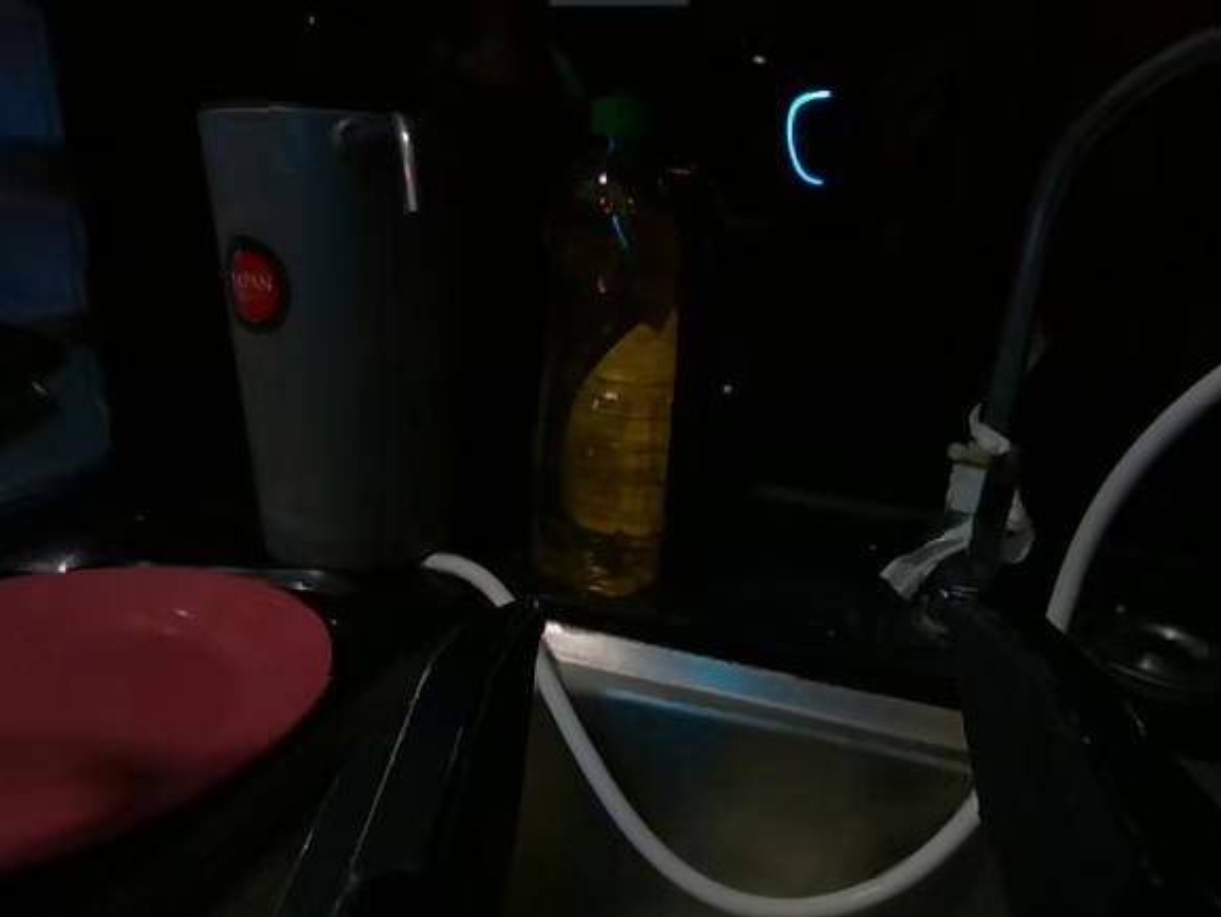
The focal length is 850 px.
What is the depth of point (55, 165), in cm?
52.3
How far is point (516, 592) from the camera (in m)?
0.479
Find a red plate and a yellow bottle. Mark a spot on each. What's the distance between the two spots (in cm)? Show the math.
Red plate: at (146, 677), depth ≈ 36.9 cm
Yellow bottle: at (615, 263), depth ≈ 43.1 cm
Offset across the image ≈ 28.1 cm
Depth offset = 43.1 - 36.9 = 6.2 cm
Distance = sqrt(offset across the image^2 + depth offset^2) = sqrt(28.1^2 + 6.2^2) = 28.8 cm
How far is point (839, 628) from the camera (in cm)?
46.2
